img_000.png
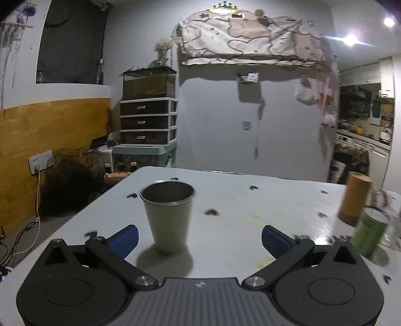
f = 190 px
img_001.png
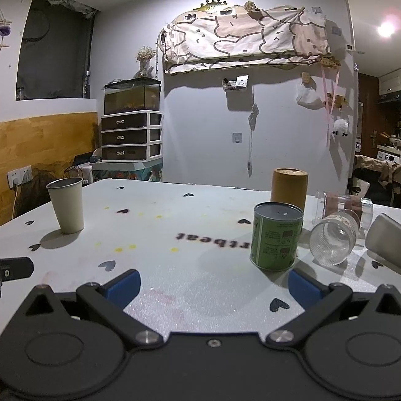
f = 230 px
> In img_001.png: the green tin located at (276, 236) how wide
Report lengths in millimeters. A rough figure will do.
Around 65 millimetres across.
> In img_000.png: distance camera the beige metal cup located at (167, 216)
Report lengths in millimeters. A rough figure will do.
That's 247 millimetres.
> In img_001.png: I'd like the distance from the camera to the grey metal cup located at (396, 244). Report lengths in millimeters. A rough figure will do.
That's 292 millimetres.
